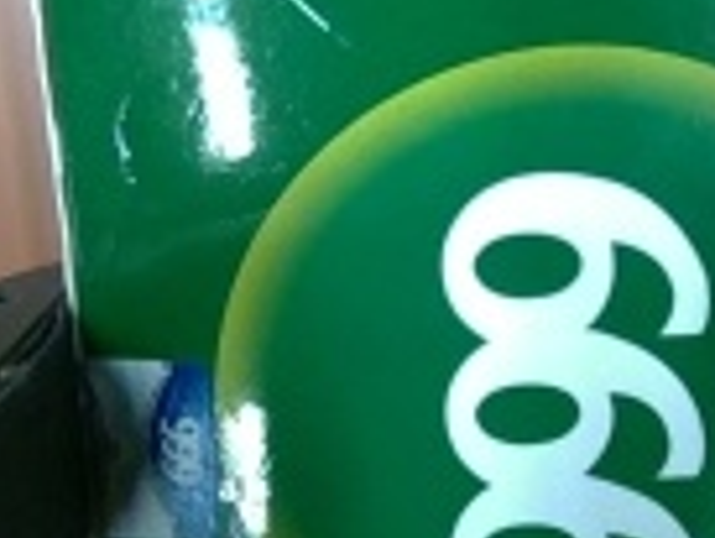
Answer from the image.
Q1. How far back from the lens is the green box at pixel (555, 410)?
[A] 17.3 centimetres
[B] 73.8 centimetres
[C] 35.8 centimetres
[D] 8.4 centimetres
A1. [D]

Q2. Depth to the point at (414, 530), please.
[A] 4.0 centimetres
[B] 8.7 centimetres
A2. [B]

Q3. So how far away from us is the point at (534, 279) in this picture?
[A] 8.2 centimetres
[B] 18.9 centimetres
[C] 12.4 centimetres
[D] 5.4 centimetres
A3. [A]

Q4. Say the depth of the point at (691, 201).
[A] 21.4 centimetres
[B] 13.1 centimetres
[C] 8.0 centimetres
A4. [C]

